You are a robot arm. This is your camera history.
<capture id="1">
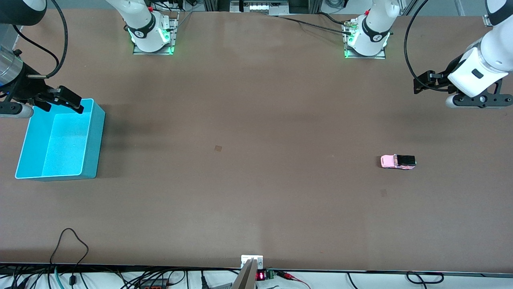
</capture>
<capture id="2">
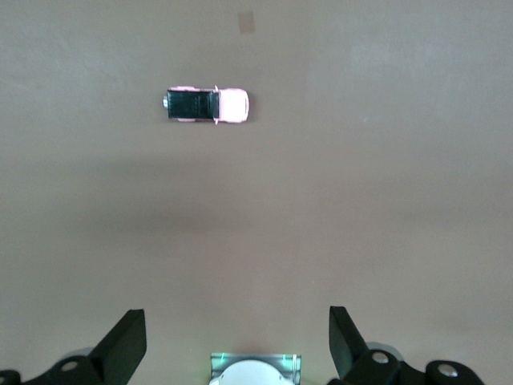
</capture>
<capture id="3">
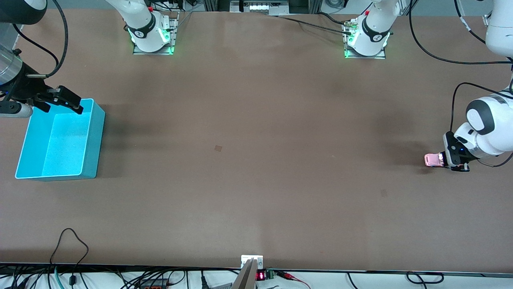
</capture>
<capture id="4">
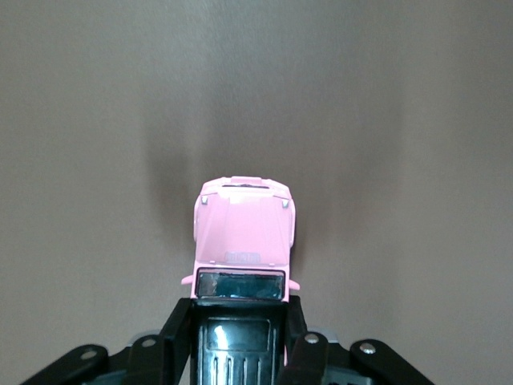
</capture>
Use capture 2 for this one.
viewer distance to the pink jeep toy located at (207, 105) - 19.2 inches.
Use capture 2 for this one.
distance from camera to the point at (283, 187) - 21.9 inches.
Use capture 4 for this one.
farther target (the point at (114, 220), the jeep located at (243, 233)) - The point at (114, 220).
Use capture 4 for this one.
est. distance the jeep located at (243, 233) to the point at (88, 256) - 4.0 inches.
